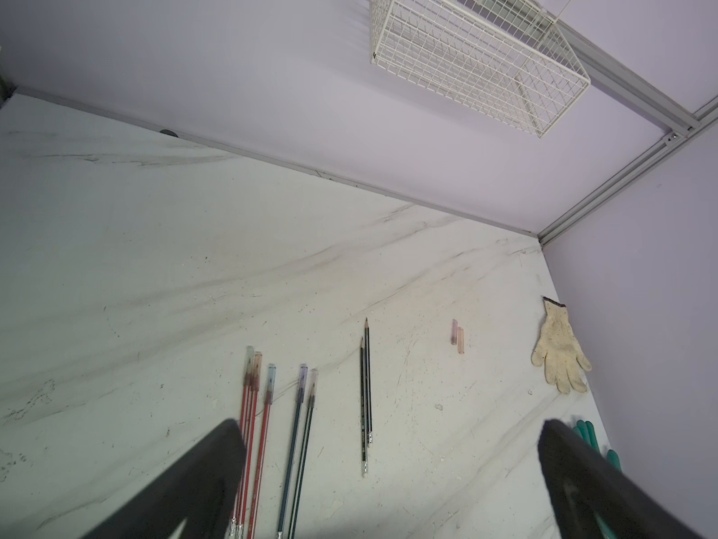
what's the forward distance to the black pair bare from the fingertips along the gripper's pointing direction
(in cm) Roughly is fine.

Around 28cm

Where is the black pair bare left-right relative to the gripper fingers, and how far in cm? Roughly is fine.

Left: 5cm

